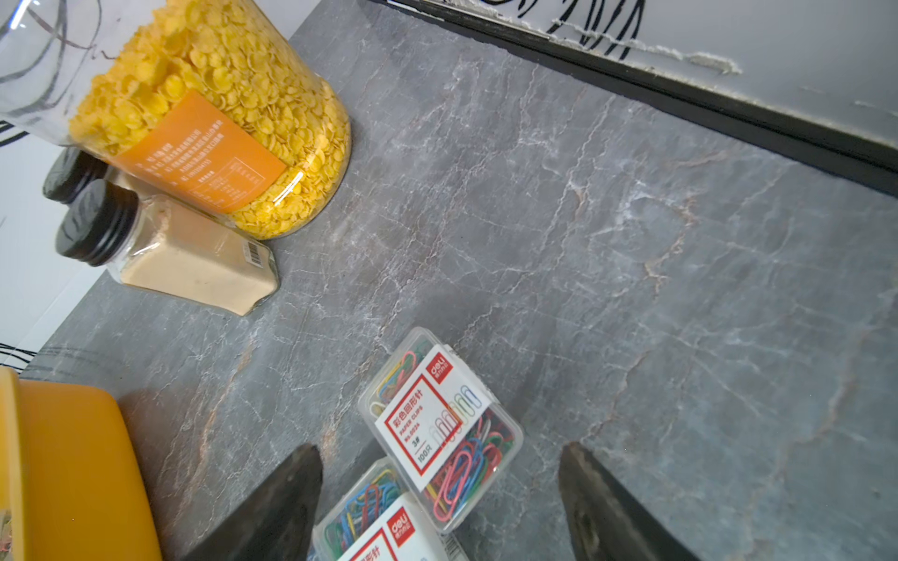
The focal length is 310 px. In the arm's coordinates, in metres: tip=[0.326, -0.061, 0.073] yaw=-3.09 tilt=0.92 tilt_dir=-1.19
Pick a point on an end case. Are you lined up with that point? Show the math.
End case: pixel (439, 427)
Going straight down, the gripper lands at: (480, 448)
Offset right in the picture ≈ -0.018 m
Offset up in the picture ≈ 0.007 m
Picture right, in the arm's axes = (cos(yaw), sin(yaw)) = (cos(-3.09), sin(-3.09)) = (-0.999, -0.052)
Picture up, in the arm's axes = (-sin(yaw), cos(yaw)) = (0.052, -0.999)
Move = offset right × picture right + offset up × picture up = -0.018 × (-0.999, -0.052) + 0.007 × (0.052, -0.999) = (0.018, -0.006) m
New position = tip + move = (0.326, -0.061) + (0.018, -0.006) = (0.344, -0.067) m
Distance to move = √(0.018² + (-0.006)²) = 0.019 m
Lined up (within 0.02 m)? 0.019 < 0.02, so yes
